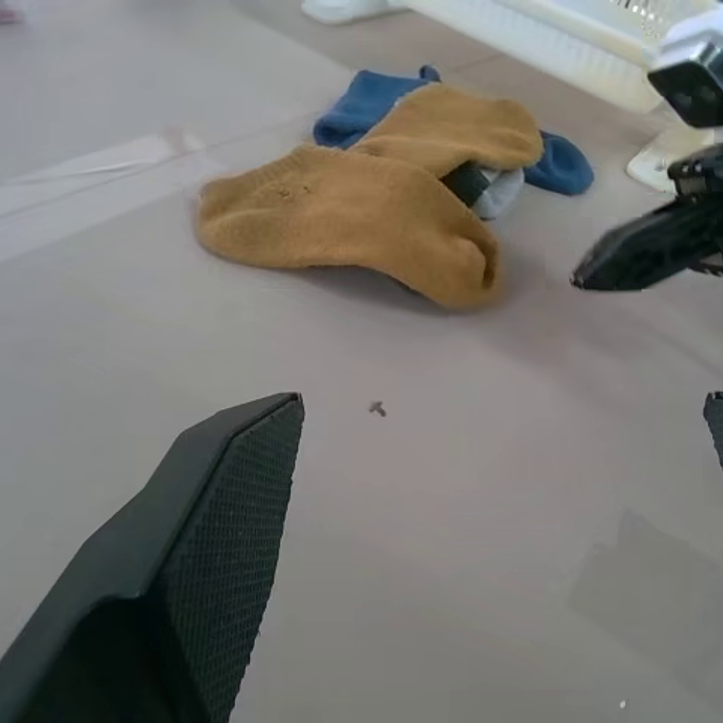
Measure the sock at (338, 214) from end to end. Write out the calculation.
True size ~ 16.6 cm
Edges: (207, 186), (497, 249)
Size in pixels = sqrt((497 - 207)**2 + (249 - 186)**2) = 297 px
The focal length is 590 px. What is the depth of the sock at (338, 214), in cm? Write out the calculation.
Depth = focal length * true size / size in pixels = 590 * 16.6 / 297 = 33.0 cm
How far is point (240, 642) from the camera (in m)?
0.08
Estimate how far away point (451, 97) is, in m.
0.41
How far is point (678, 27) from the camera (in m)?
0.27
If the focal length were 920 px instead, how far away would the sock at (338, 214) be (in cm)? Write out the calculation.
Depth = focal length * true size / size in pixels = 920 * 16.6 / 297 = 51.4 cm
